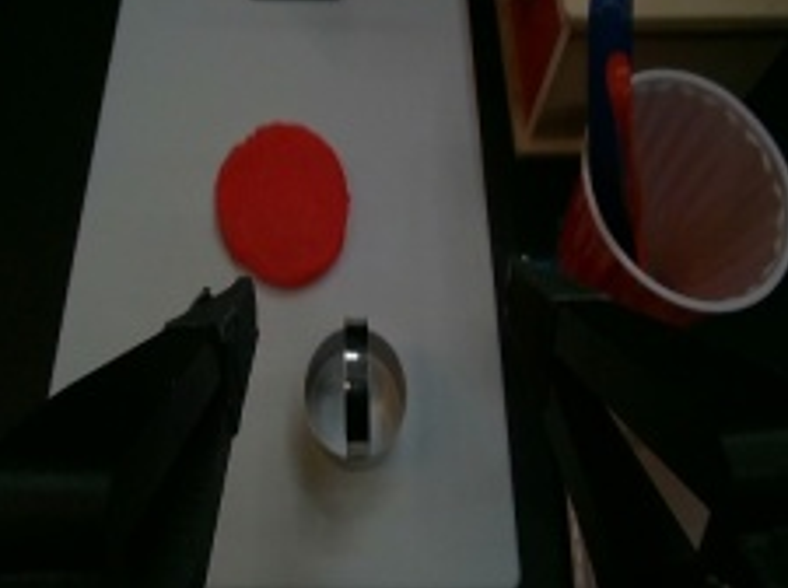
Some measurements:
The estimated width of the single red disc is eighty-six millimetres.
